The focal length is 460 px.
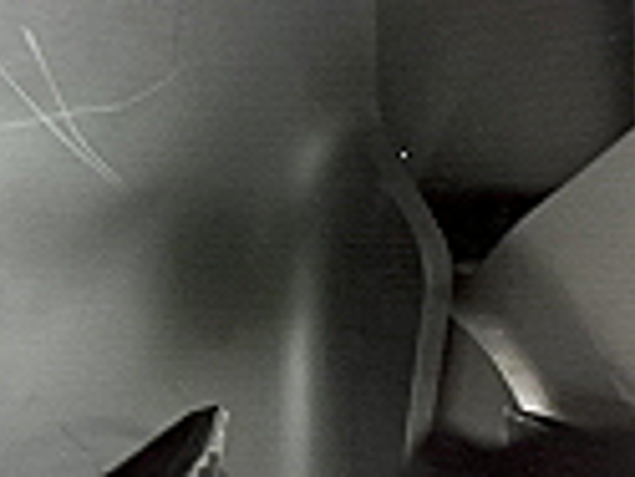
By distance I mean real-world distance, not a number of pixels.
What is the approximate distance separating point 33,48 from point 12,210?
48mm

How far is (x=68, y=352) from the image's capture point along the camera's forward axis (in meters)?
0.144

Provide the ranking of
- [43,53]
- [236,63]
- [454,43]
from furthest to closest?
[454,43] > [236,63] > [43,53]

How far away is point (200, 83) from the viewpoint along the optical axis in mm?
148

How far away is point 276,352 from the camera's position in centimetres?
17.1

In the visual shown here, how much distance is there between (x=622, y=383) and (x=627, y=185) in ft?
0.157

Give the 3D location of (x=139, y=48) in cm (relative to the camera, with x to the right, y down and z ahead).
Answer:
(-5.5, -5.9, 14.0)

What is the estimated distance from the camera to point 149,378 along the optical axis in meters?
0.155

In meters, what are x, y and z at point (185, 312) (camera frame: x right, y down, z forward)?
(-0.046, 0.026, 0.157)

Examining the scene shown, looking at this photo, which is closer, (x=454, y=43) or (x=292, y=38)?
(x=292, y=38)

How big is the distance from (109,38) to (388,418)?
15.5cm

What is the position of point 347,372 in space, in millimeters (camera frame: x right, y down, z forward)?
(11, 49, 167)

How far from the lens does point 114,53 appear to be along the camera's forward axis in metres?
0.137

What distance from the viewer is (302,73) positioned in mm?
160

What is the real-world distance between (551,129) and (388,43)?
0.331 feet

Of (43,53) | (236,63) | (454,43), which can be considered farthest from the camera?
(454,43)

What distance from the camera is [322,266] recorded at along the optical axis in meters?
0.164

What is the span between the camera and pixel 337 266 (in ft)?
0.531

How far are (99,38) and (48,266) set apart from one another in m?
0.072

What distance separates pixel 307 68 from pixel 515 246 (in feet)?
0.293

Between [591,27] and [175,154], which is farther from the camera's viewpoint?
[591,27]

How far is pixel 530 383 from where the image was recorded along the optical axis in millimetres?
133
